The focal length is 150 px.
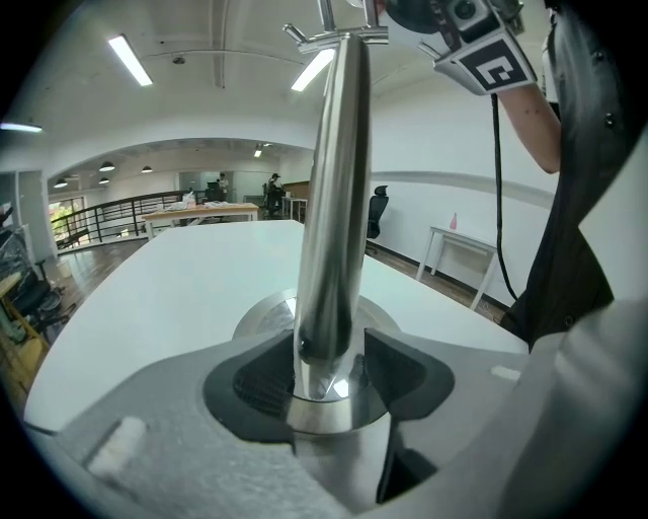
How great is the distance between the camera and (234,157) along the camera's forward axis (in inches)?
168.67

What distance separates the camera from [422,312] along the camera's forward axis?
0.205m

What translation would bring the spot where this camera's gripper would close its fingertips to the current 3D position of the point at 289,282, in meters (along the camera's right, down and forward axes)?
(-0.071, -0.004, 0.155)

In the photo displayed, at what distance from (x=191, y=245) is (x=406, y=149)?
2973 mm

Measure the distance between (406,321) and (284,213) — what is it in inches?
225.31

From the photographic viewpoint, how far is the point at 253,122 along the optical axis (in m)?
2.626

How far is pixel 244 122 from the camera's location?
8.320 ft

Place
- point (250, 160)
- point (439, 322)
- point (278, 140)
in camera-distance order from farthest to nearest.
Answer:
point (250, 160), point (278, 140), point (439, 322)

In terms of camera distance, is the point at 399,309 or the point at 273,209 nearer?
the point at 399,309

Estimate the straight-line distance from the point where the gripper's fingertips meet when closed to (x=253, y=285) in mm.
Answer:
186

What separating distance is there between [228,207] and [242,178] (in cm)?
432.4

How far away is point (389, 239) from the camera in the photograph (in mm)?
2771

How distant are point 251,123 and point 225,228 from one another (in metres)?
3.775

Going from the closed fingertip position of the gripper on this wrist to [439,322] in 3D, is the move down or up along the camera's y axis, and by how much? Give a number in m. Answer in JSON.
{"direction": "down", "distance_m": 0.049}

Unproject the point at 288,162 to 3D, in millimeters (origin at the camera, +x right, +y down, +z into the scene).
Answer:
(-1306, -3307, 4905)

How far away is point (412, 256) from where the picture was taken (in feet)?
7.933

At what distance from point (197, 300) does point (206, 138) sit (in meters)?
4.128

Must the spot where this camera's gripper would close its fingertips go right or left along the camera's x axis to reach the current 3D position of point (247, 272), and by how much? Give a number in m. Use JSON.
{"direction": "left", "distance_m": 0.158}

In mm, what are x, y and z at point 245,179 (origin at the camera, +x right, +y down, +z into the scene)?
(-2796, -2654, 4730)

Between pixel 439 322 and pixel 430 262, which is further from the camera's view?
pixel 430 262

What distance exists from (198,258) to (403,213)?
2.791 metres

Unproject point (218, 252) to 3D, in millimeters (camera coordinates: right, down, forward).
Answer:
(-269, -5, 340)

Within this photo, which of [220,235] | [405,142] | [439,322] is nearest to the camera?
[439,322]

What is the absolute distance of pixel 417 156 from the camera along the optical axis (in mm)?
1926

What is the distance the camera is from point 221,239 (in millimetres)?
426

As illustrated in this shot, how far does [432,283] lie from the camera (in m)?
1.924

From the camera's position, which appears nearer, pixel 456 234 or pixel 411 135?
pixel 456 234
